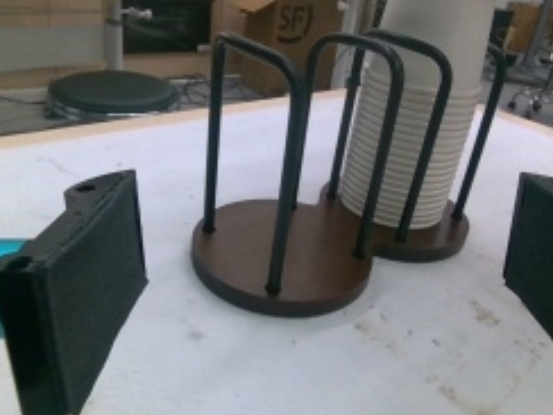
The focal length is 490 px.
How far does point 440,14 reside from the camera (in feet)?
0.885

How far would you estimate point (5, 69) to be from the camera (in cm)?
194.3

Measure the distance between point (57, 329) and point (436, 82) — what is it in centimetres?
26.1

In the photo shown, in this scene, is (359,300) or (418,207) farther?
(418,207)

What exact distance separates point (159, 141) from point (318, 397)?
28.8cm

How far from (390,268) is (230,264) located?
0.103 m

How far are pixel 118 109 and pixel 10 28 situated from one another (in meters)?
1.099

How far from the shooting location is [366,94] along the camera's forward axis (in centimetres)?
31.1

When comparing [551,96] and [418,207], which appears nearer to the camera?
[418,207]

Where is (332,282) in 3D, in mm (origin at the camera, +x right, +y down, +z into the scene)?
(30, 41, 270)

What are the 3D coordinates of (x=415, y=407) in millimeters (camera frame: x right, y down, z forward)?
(61, 87, 216)

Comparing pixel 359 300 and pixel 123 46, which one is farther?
pixel 123 46

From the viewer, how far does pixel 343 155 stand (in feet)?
1.118

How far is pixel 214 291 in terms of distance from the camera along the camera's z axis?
0.264m

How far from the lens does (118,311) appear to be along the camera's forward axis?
0.088 meters

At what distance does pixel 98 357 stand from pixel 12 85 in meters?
2.427

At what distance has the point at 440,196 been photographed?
0.325 metres

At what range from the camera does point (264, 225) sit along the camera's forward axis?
312 millimetres

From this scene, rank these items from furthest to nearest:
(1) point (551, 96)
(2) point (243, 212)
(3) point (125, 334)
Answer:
(1) point (551, 96) > (2) point (243, 212) > (3) point (125, 334)

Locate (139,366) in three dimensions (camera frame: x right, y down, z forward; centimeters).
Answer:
(-6.0, 7.0, 21.8)

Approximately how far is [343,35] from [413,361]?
178mm

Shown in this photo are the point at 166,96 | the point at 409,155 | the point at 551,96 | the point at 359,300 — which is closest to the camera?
the point at 359,300

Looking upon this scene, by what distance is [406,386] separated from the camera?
0.738 ft
